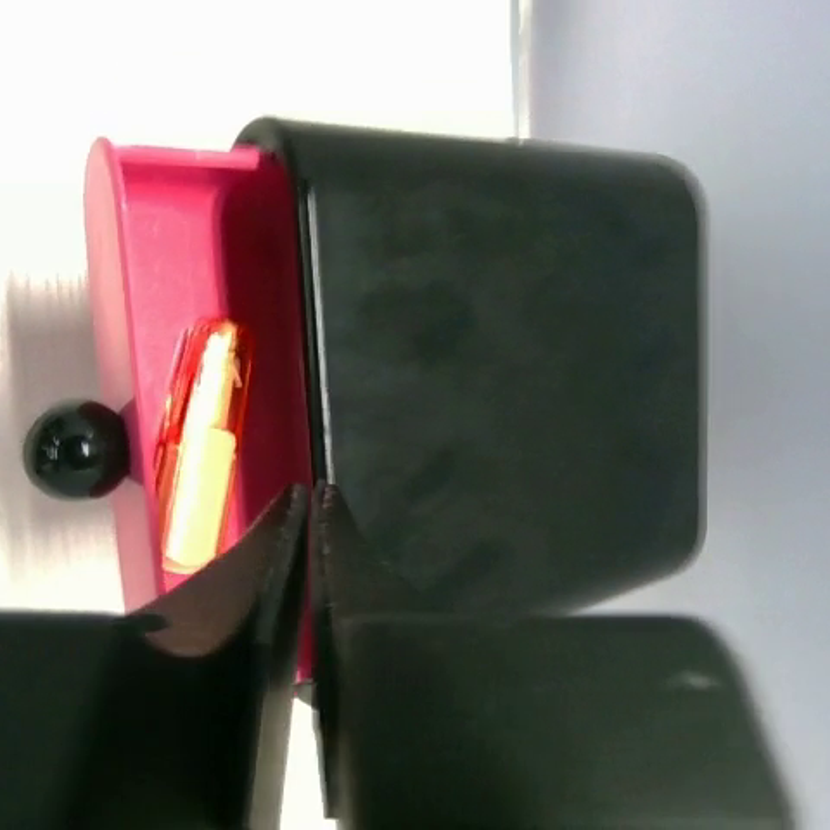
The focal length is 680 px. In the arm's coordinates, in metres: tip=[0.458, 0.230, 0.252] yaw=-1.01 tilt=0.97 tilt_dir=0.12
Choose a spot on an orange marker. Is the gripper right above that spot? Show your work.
Orange marker: pixel (201, 441)
Spot straight below the gripper: (189, 466)
Gap right in the image ≈ 0.005 m
Gap up in the image ≈ 0.008 m
Image right, in the arm's axes = (cos(yaw), sin(yaw)) = (cos(-1.01), sin(-1.01)) = (0.532, -0.847)
Image up, in the arm's axes = (-sin(yaw), cos(yaw)) = (0.847, 0.532)
Move = gap right × image right + gap up × image up = 0.005 × (0.532, -0.847) + 0.008 × (0.847, 0.532) = (0.009, 0.000) m
Goal = tip + move = (0.458, 0.230) + (0.009, 0.000) = (0.467, 0.230) m
Distance to move = √(0.009² + 0.000²) = 0.009 m
Lined up (within 0.02 m)? 0.009 < 0.02, so yes
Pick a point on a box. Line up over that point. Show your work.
Box: pixel (495, 346)
Spot straight below the gripper: (189, 466)
Gap right in the image ≈ 0.095 m
Gap up in the image ≈ 0.040 m
Image right, in the arm's axes = (cos(yaw), sin(yaw)) = (cos(-1.01), sin(-1.01)) = (0.532, -0.847)
Image up, in the arm's axes = (-sin(yaw), cos(yaw)) = (0.847, 0.532)
Move = gap right × image right + gap up × image up = 0.095 × (0.532, -0.847) + 0.040 × (0.847, 0.532) = (0.084, -0.059) m
Goal = tip + move = (0.458, 0.230) + (0.084, -0.059) = (0.542, 0.171) m
Distance to move = √(0.084² + (-0.059)²) = 0.103 m
Already lined up (within 0.02 m)? 0.103 ≥ 0.02, so no
